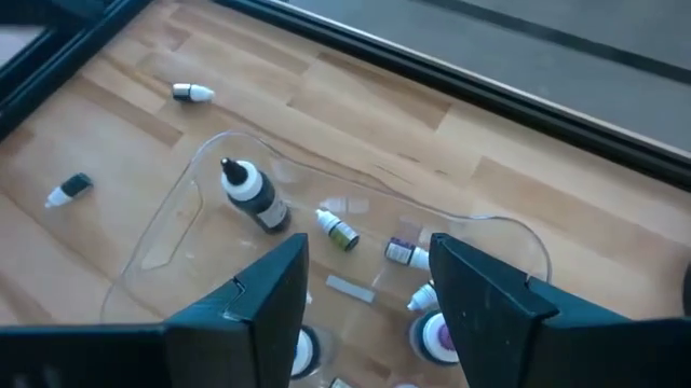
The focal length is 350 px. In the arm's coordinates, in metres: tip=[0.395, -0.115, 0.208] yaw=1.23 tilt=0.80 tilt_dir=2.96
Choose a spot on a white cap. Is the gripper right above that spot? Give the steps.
White cap: pixel (423, 300)
Going straight down, the gripper lands at: (398, 317)
Offset right in the image: about 0.022 m
Offset up in the image: about 0.012 m
Image right, in the arm's axes = (cos(yaw), sin(yaw)) = (cos(1.23), sin(1.23)) = (0.334, 0.942)
Image up, in the arm's axes = (-sin(yaw), cos(yaw)) = (-0.942, 0.334)
Move = offset right * image right + offset up * image up = 0.022 * (0.334, 0.942) + 0.012 * (-0.942, 0.334) = (-0.004, 0.025) m
Goal = tip + move = (0.395, -0.115) + (-0.004, 0.025) = (0.391, -0.090) m
Distance to move = sqrt((-0.004)^2 + 0.025^2) = 0.025 m
Lined up (within 0.02 m)? 0.025 >= 0.02, so no
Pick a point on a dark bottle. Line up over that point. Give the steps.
Dark bottle: pixel (251, 192)
Going straight down, the gripper lands at: (398, 317)
Offset right in the image: about -0.102 m
Offset up in the image: about 0.082 m
Image right, in the arm's axes = (cos(yaw), sin(yaw)) = (cos(1.23), sin(1.23)) = (0.334, 0.942)
Image up, in the arm's axes = (-sin(yaw), cos(yaw)) = (-0.942, 0.334)
Move = offset right * image right + offset up * image up = -0.102 * (0.334, 0.942) + 0.082 * (-0.942, 0.334) = (-0.111, -0.069) m
Goal = tip + move = (0.395, -0.115) + (-0.111, -0.069) = (0.284, -0.184) m
Distance to move = sqrt((-0.111)^2 + (-0.069)^2) = 0.131 m
Lined up before the move (within 0.02 m)? 0.131 >= 0.02, so no
